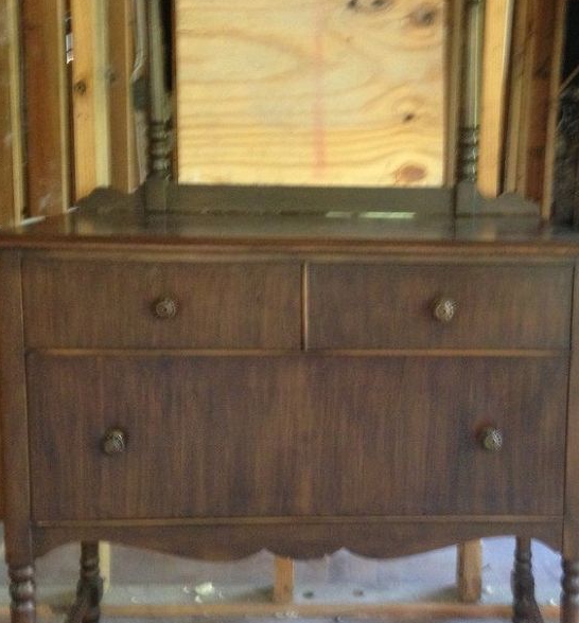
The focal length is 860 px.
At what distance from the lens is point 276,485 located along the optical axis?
1517mm

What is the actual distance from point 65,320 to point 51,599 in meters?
1.00

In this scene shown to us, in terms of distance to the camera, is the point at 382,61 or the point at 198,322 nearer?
the point at 198,322

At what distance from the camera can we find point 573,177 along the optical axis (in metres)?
7.77

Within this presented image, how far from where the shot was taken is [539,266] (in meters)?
1.45

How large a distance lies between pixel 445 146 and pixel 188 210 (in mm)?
580

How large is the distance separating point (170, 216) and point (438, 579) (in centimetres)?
119

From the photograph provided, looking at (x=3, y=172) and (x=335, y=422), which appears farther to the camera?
(x=3, y=172)

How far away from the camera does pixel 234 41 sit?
1815 millimetres

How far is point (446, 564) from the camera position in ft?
7.71

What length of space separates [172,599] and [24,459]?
0.81 meters

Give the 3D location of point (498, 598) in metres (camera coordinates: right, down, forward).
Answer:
(0.52, 0.71, 2.14)

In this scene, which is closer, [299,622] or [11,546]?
[11,546]

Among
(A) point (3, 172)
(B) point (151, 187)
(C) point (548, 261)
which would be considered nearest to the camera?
(C) point (548, 261)

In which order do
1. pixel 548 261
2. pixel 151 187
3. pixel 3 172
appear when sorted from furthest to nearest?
pixel 3 172
pixel 151 187
pixel 548 261

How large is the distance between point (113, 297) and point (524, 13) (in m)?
1.58

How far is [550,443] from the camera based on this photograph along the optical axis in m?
1.50

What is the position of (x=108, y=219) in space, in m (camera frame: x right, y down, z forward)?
(-0.37, -0.19, 1.77)

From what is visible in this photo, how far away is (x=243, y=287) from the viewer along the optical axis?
4.76 feet

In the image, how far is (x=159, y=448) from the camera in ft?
4.93

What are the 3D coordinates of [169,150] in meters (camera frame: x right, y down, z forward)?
(-0.26, -0.35, 1.85)

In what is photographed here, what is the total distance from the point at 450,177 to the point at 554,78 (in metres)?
1.04

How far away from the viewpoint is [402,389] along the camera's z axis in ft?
4.88
